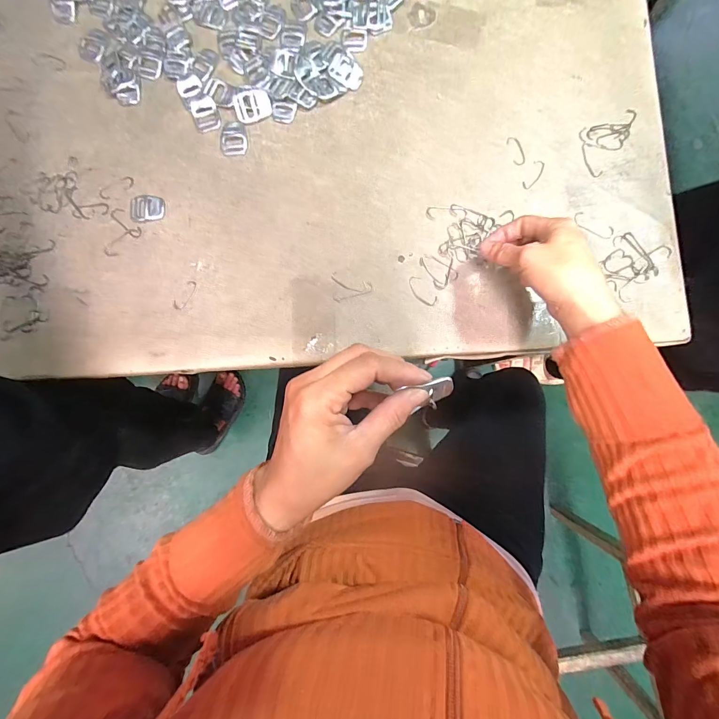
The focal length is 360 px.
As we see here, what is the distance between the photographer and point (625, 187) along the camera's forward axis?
38.5 centimetres

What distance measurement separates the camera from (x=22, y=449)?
358 millimetres

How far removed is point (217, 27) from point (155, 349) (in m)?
0.389

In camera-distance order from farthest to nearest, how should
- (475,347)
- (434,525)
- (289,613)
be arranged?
(475,347) → (434,525) → (289,613)

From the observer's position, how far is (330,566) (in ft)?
1.007

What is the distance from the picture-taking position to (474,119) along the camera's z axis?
0.399 m

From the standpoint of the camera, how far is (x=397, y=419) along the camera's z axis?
21.9cm

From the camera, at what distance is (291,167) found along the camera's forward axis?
0.402 meters

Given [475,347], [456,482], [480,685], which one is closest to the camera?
[480,685]

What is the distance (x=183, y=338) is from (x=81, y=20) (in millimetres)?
419

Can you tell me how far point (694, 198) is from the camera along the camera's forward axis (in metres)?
0.488

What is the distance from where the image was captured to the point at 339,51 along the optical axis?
40.4cm

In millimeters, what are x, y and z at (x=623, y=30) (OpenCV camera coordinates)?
(298, -372, 403)

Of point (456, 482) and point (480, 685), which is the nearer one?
point (480, 685)

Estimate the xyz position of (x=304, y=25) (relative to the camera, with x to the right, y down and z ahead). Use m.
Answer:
(-0.065, -0.395, 0.422)

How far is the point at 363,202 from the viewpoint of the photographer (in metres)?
0.394

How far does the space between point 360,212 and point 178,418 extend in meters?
0.628

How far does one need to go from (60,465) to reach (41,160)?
35.7 centimetres

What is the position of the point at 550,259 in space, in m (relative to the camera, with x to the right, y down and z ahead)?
(0.149, -0.078, 0.280)

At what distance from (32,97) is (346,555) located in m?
0.629

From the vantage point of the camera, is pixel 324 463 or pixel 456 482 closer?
pixel 324 463

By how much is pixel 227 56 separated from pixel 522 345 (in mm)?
473

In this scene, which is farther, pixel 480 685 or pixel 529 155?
pixel 529 155
